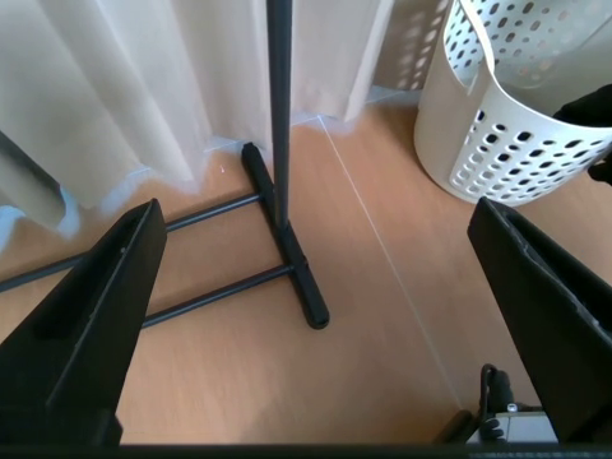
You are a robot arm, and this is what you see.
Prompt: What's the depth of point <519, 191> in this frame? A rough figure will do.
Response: 0.80 metres

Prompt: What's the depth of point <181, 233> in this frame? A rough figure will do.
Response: 0.86 metres

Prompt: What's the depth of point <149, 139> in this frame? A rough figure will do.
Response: 0.73 metres

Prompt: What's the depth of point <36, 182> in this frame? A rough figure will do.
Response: 0.70 metres

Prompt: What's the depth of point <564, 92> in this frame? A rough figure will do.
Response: 0.92 metres

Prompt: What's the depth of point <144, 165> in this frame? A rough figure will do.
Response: 0.84 metres

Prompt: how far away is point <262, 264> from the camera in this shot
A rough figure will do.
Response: 0.84 metres

